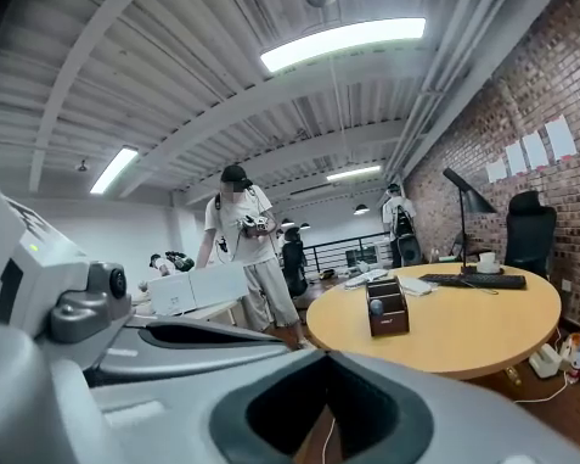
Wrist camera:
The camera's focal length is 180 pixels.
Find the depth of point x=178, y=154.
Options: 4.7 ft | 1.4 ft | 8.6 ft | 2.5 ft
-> 8.6 ft
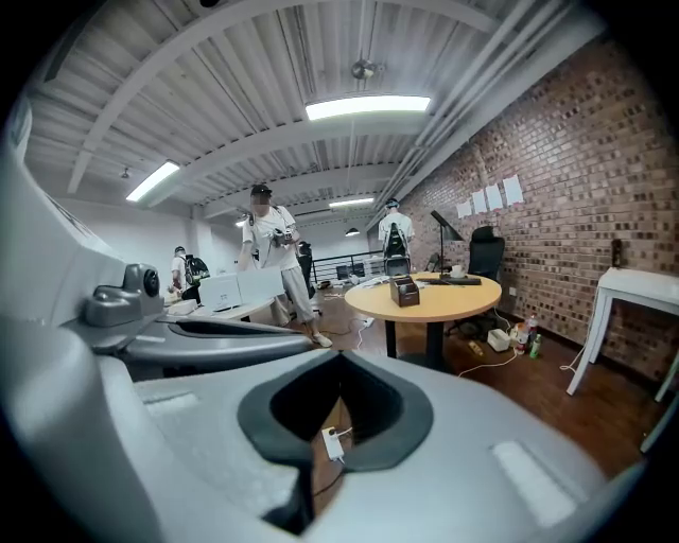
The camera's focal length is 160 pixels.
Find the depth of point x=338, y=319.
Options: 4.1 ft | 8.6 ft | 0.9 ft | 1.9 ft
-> 8.6 ft
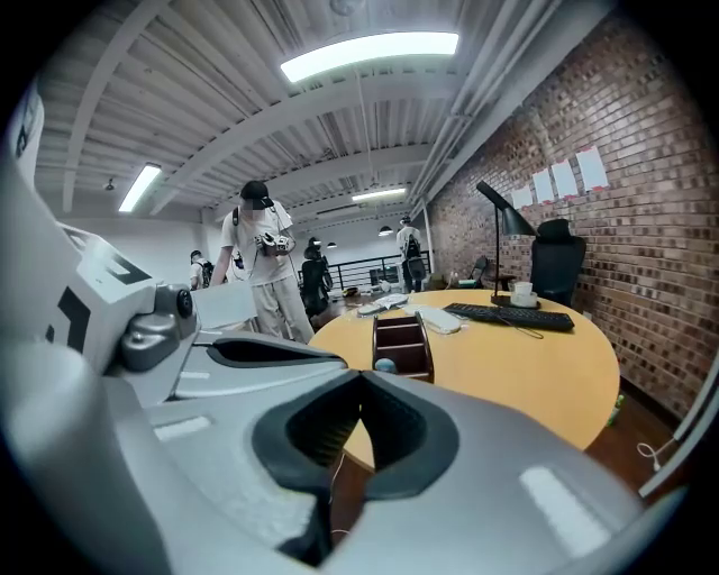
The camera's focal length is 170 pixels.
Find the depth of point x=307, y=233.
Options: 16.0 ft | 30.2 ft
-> 16.0 ft
